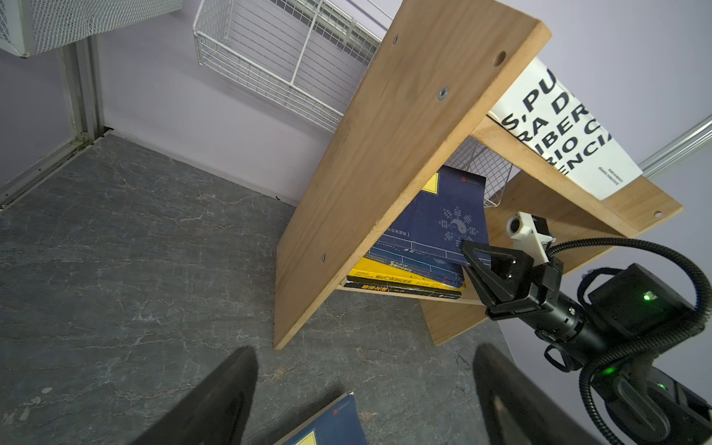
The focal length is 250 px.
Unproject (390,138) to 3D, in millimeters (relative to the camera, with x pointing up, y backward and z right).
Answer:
(73, -245, 29)

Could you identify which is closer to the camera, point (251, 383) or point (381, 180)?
point (251, 383)

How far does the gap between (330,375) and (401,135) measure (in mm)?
400

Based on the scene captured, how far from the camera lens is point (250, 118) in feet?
1.758

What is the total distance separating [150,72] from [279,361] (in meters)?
0.543

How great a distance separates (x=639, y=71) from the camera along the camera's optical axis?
0.510m

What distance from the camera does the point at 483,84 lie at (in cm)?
16.1

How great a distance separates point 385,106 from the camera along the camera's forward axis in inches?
10.39

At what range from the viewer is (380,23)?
0.426 metres

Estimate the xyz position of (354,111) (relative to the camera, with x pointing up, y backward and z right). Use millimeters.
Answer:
(132, -329, -8)

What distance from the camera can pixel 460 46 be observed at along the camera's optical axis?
0.186 meters

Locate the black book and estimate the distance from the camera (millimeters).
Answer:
(401,286), 338 millimeters

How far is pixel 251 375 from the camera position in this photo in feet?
0.300

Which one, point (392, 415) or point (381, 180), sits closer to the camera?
point (381, 180)

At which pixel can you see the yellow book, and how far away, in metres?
[385,270], 0.316 metres

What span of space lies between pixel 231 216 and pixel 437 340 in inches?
21.26

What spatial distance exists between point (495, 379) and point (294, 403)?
404 millimetres

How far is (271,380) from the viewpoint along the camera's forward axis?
1.276 ft

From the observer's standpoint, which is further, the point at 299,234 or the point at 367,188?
the point at 299,234
